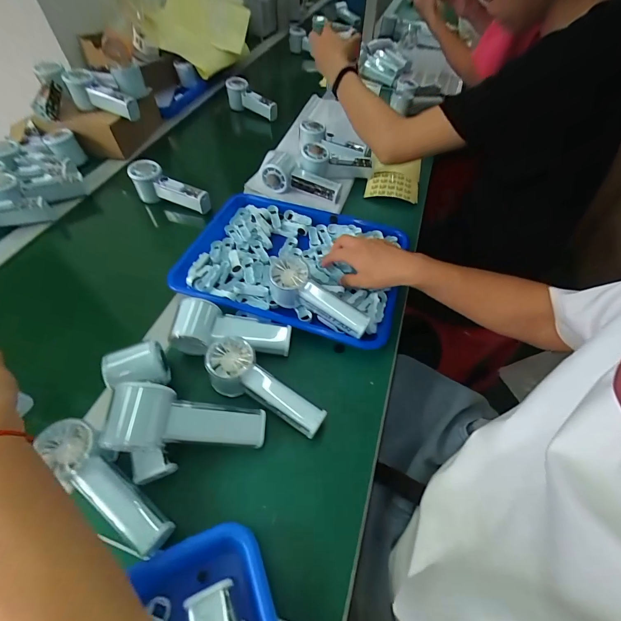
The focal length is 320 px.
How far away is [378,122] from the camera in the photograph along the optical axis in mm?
484

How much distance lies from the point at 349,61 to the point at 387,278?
58.9cm

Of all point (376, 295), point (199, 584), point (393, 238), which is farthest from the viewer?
point (393, 238)

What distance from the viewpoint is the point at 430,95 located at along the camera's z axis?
0.818 metres

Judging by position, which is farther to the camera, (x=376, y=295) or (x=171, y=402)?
(x=376, y=295)

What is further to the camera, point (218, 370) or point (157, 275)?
point (157, 275)

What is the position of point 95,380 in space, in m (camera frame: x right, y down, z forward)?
(-0.760, 0.247, 1.130)

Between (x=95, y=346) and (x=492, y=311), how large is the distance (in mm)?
1152

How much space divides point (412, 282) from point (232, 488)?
320mm

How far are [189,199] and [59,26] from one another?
580 mm

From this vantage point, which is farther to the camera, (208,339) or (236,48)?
(236,48)

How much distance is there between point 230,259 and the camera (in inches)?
20.14

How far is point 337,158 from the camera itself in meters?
0.632

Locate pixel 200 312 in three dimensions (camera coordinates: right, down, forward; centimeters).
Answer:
(-14.1, 0.3, 41.1)

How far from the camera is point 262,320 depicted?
432 mm

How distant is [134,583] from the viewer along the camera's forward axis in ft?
0.911

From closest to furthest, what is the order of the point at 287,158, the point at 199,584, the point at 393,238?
the point at 199,584 → the point at 393,238 → the point at 287,158

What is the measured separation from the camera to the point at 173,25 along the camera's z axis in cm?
87.3

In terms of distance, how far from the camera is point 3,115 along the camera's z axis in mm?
992

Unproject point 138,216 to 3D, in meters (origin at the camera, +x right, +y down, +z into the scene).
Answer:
(-0.464, -0.254, 0.864)

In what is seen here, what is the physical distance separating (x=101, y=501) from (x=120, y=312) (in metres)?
0.909

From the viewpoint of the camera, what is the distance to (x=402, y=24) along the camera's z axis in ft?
4.022

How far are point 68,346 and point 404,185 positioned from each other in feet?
3.555
